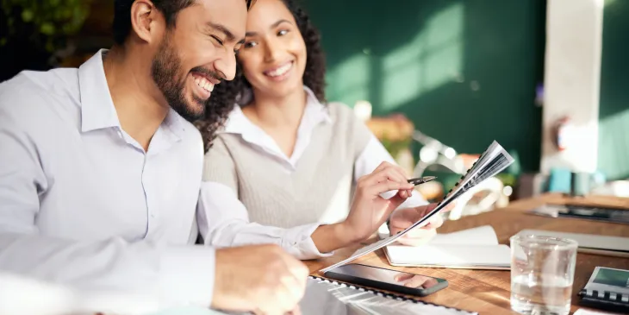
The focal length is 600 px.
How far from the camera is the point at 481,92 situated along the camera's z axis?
4.89 meters

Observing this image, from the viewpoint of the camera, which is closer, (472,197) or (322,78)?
(322,78)

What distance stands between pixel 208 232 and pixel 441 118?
12.7 feet

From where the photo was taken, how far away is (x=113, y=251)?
0.87m

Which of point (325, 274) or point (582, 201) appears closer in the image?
point (325, 274)

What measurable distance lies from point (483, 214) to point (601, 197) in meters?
0.97

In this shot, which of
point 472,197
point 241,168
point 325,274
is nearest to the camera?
point 325,274

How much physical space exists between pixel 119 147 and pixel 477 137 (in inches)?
159

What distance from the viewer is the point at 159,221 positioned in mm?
1416

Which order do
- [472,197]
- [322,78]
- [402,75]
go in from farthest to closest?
1. [402,75]
2. [472,197]
3. [322,78]

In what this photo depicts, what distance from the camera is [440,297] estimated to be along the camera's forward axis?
1021mm

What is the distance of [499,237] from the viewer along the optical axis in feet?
5.12

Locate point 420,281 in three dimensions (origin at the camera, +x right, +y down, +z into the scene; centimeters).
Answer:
(19, 22, 107)

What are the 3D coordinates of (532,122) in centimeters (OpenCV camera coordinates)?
(168, -26, 461)

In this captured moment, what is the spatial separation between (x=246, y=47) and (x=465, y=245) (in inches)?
34.3

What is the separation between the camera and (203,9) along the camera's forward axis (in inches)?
51.5

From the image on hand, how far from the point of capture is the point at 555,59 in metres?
4.33

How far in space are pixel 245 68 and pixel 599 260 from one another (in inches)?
42.7

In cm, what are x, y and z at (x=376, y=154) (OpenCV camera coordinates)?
(21, -1, 203)

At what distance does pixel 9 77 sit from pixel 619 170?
391cm

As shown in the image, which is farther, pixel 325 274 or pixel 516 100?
pixel 516 100

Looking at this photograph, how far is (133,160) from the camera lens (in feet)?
4.41

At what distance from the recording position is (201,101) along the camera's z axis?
135 cm
